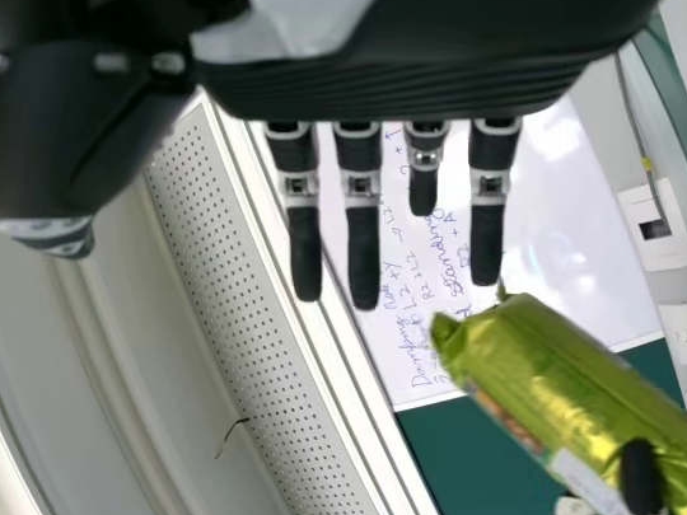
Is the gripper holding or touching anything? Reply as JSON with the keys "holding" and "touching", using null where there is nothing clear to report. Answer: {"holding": null, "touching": null}
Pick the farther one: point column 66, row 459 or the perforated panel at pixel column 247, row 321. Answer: the perforated panel at pixel column 247, row 321
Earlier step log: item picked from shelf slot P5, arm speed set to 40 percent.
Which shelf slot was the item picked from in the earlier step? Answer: The item was picked from shelf slot P5.
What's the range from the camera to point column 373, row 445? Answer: 79.0 centimetres
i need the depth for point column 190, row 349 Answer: 89.9 centimetres
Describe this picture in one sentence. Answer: A tilted view from a robot's wrist shows dark gripper parts at the top, a shiny yellow-green package at the lower right, and a whiteboard with handwriting beside a white strip full of small holes.
